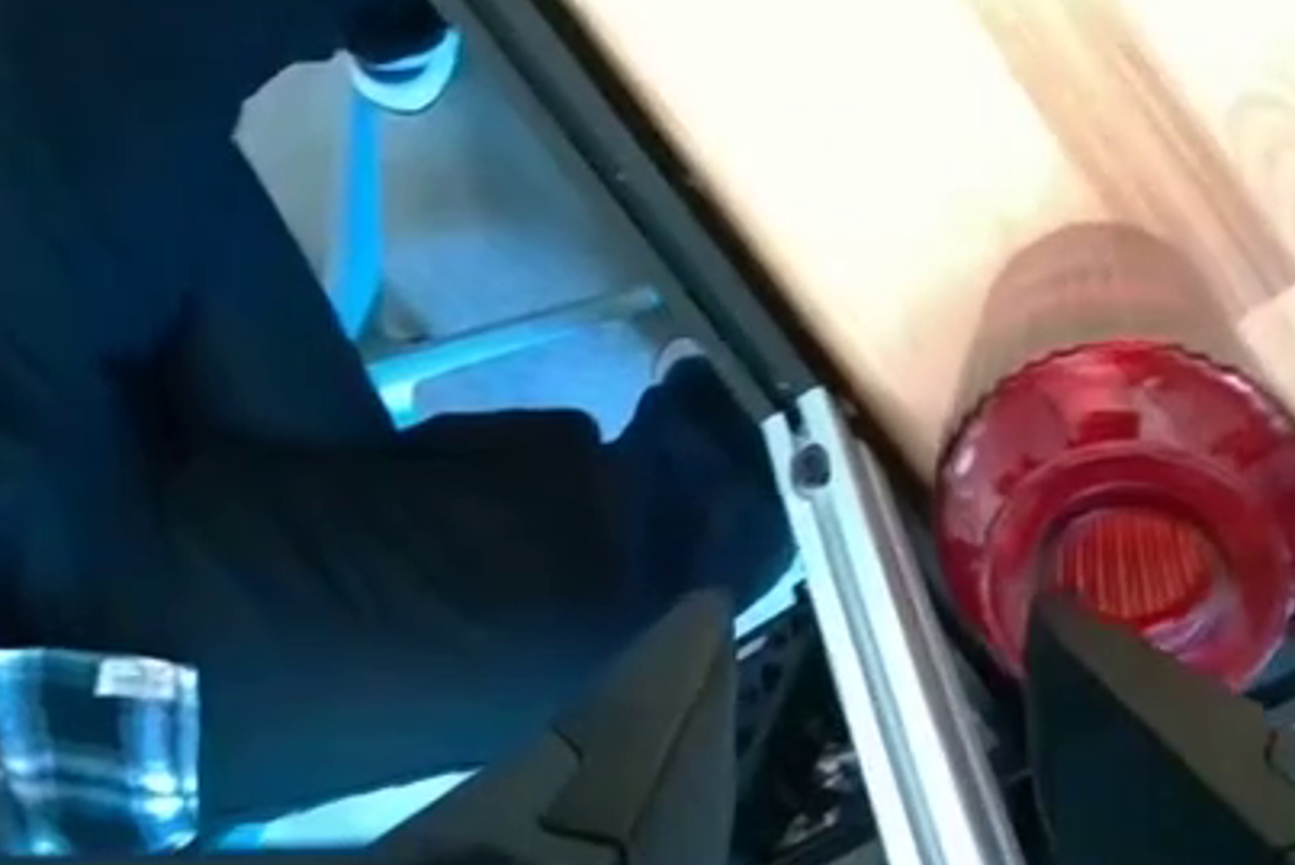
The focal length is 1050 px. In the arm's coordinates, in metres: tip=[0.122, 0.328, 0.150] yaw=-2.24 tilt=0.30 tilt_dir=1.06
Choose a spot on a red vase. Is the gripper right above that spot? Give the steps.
Red vase: pixel (1123, 509)
Spot straight below the gripper: (1029, 296)
Offset right in the picture ≈ 0.022 m
Offset up in the picture ≈ 0.003 m
Picture right, in the arm's axes = (cos(yaw), sin(yaw)) = (cos(-2.24), sin(-2.24)) = (-0.620, -0.784)
Picture up, in the arm's axes = (-sin(yaw), cos(yaw)) = (0.784, -0.620)
Move = offset right × picture right + offset up × picture up = 0.022 × (-0.620, -0.784) + 0.003 × (0.784, -0.620) = (-0.011, -0.019) m
New position = tip + move = (0.122, 0.328) + (-0.011, -0.019) = (0.111, 0.309) m
Distance to move = √((-0.011)² + (-0.019)²) = 0.022 m
Lined up (within 0.02 m)? 0.022 ≥ 0.02, so no
